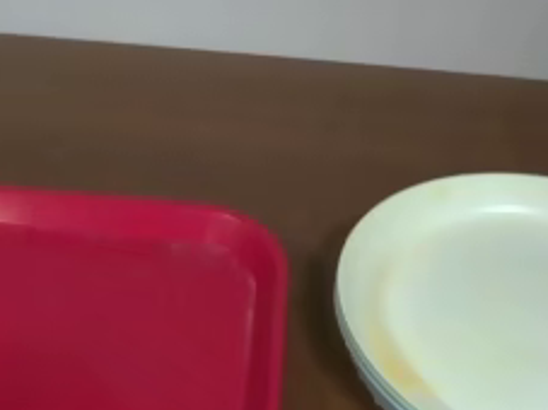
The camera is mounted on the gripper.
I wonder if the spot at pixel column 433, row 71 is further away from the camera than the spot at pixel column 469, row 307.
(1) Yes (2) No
(1) Yes
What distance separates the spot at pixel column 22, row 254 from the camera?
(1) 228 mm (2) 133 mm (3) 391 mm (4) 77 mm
(3) 391 mm
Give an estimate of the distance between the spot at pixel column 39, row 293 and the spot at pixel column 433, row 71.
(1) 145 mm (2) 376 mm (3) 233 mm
(2) 376 mm
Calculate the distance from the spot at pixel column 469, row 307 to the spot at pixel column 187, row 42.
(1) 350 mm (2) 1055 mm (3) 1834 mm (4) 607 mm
(1) 350 mm
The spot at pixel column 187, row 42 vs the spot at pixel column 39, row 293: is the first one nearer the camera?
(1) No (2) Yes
(1) No
